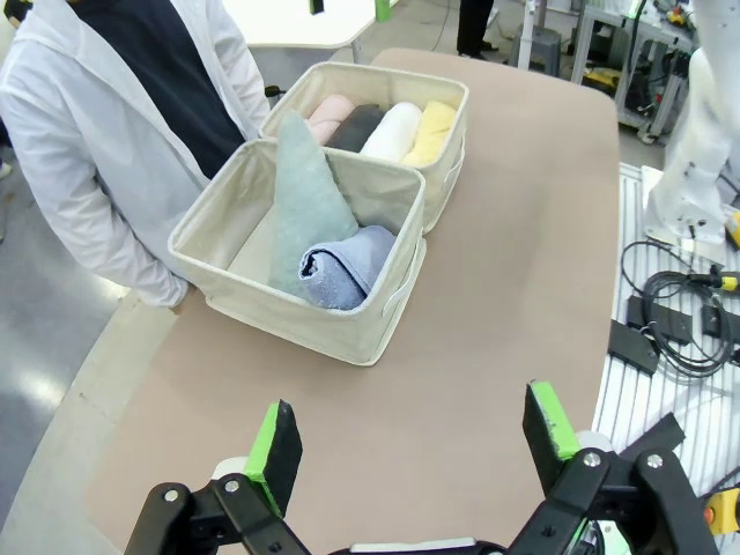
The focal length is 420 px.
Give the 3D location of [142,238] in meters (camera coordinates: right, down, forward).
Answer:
(-0.412, -0.079, 0.691)

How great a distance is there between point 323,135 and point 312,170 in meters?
0.20

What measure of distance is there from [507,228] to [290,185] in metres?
0.34

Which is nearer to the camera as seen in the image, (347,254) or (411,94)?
(347,254)

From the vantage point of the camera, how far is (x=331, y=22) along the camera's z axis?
1.11 m

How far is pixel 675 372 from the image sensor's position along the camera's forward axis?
60.0 cm

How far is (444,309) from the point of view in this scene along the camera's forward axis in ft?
1.84

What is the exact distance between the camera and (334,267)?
40.3 cm

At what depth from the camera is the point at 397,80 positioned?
2.132 ft

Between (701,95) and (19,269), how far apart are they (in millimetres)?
3058

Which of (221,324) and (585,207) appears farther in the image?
(585,207)

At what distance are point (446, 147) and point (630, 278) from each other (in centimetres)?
48.1

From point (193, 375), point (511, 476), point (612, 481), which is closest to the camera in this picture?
point (612, 481)

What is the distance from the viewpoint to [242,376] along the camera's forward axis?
53.2cm

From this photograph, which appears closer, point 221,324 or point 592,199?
point 221,324

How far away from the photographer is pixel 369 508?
17.02 inches

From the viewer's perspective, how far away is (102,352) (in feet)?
5.01

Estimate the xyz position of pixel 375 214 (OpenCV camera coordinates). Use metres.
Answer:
(0.011, -0.098, 0.602)

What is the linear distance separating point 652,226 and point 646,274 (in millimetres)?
134

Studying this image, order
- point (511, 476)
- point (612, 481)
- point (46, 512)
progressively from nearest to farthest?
point (612, 481), point (511, 476), point (46, 512)

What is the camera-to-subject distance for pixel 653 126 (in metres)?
1.89

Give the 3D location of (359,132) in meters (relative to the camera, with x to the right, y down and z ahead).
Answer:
(-0.014, -0.245, 0.659)

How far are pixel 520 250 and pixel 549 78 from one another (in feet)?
1.79
